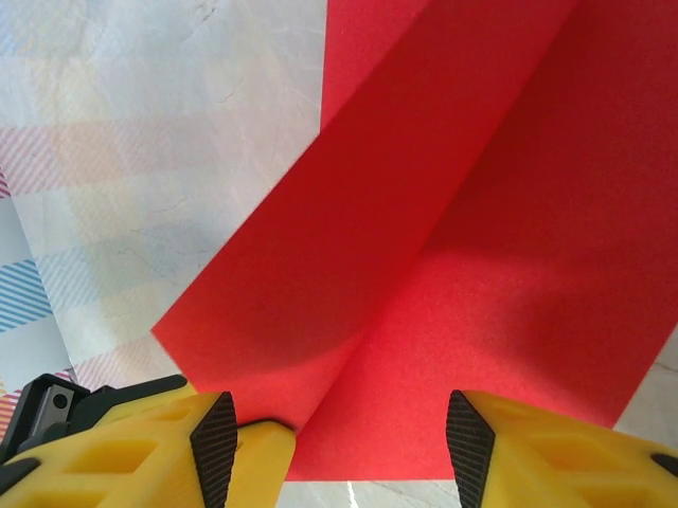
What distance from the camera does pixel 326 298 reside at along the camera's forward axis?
0.339 feet

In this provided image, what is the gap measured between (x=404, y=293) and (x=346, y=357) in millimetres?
24

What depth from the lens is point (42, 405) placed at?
0.16m

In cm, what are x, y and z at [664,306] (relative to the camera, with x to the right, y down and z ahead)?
(6.2, 0.9, 7.7)

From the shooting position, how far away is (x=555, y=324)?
0.09m

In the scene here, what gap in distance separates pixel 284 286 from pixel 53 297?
0.54 m

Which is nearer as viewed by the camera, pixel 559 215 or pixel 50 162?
pixel 559 215

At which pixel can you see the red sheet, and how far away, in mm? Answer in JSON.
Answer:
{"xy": [456, 213], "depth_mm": 99}

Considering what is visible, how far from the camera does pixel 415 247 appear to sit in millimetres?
104

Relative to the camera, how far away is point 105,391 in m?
0.15

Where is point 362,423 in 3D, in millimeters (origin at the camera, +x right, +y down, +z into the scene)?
(10, 56, 138)

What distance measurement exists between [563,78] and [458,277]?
4.9 cm

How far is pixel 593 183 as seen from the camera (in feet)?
0.26

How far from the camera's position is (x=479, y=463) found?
74 mm

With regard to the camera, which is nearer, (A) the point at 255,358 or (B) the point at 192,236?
(A) the point at 255,358

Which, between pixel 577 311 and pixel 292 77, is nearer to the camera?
pixel 577 311

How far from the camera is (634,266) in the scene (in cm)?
7.8

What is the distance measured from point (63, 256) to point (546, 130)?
45.5cm
